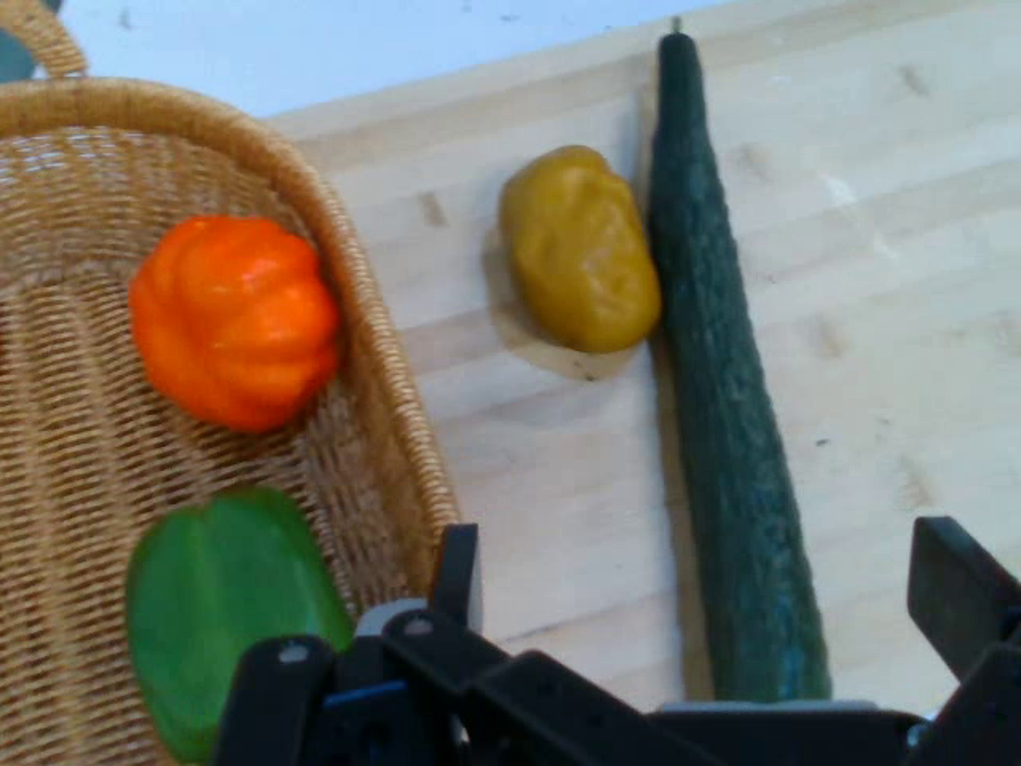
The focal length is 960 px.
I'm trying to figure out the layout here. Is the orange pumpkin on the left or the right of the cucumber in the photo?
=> left
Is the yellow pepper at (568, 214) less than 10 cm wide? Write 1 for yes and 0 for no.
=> 1
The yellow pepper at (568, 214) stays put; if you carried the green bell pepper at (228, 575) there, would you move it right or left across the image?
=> right
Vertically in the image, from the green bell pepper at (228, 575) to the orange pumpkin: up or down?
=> up
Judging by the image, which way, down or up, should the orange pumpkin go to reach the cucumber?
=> down
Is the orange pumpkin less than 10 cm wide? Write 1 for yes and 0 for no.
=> 1
